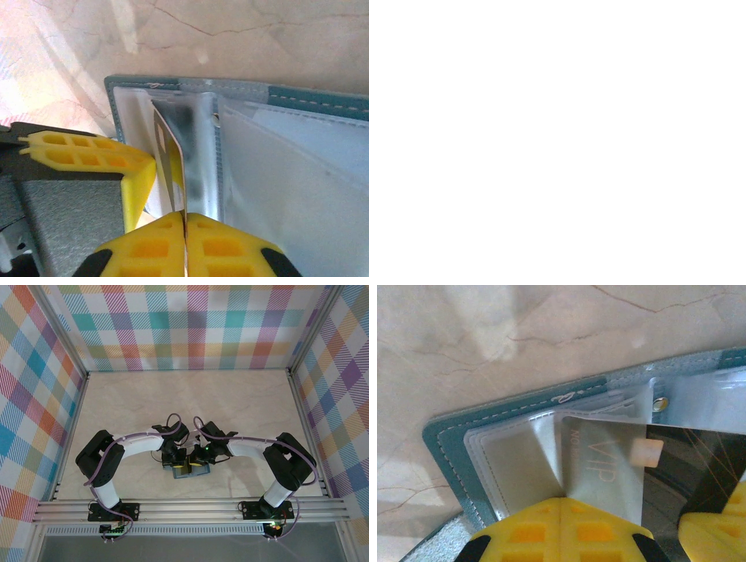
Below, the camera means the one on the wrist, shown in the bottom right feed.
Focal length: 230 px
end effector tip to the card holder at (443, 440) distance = 2.1 in
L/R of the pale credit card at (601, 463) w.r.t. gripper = right
